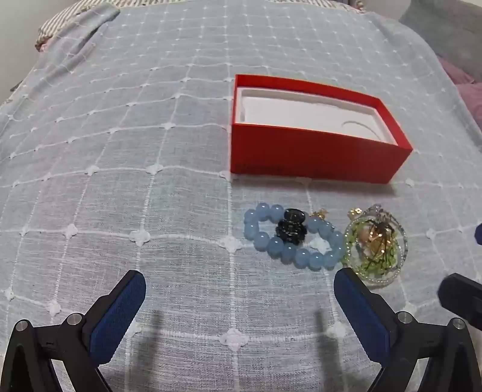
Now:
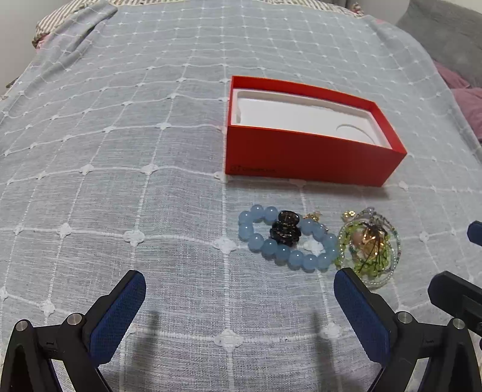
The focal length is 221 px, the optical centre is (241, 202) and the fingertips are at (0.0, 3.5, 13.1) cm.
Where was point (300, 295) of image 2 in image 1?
[306, 294]
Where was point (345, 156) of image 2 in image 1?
[350, 152]
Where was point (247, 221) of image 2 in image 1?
[252, 219]
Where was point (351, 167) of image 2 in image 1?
[357, 164]
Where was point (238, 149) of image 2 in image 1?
[243, 147]
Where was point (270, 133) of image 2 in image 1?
[275, 131]
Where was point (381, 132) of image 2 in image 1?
[387, 128]
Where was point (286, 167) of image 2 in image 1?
[291, 165]
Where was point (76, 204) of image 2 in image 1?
[82, 205]
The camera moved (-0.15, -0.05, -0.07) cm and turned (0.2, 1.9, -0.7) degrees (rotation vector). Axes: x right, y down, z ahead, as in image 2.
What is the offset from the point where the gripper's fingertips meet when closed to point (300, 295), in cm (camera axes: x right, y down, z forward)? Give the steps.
Match in image 1: (306, 294)
Lens distortion: too large to triangulate
Depth: about 14.3 cm
Right of the camera: about 4.2 cm
Down from the camera: about 6.6 cm
From the fingertips = (right, down, depth) - fingertips = (4.2, 6.6, 14.3) - (0.0, 3.5, 13.1) = (4.2, 3.1, 1.2) cm
Between the fingers? no
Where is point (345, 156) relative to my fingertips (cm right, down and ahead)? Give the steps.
Match in image 1: (350, 152)
Lens distortion: too large to triangulate
Depth: about 18.2 cm
Right of the camera: about 9.5 cm
Down from the camera: about -4.2 cm
From the fingertips = (right, down, depth) - fingertips = (9.5, -4.2, 18.2) - (0.0, 3.5, 13.1) = (9.5, -7.7, 5.1) cm
Between the fingers? no
